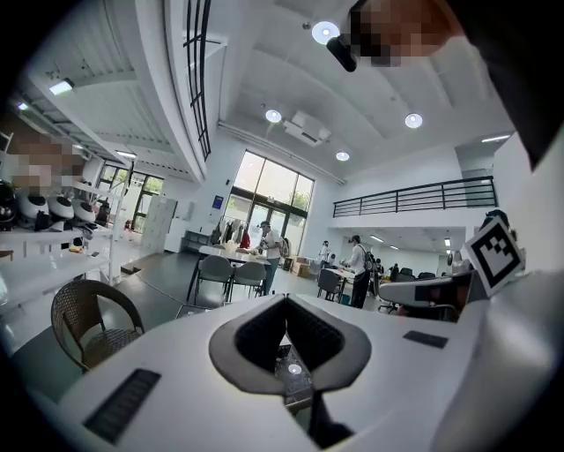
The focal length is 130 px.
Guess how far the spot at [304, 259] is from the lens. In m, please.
I'd say 5.253 m.

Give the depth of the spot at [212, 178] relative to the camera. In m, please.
4.321 m, roughly.

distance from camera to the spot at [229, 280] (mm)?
Somewhere near 1774 mm.

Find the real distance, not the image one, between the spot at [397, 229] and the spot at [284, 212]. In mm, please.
It comes to 4259 mm.

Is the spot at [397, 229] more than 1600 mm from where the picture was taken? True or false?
true

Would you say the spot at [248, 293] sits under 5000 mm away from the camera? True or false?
true

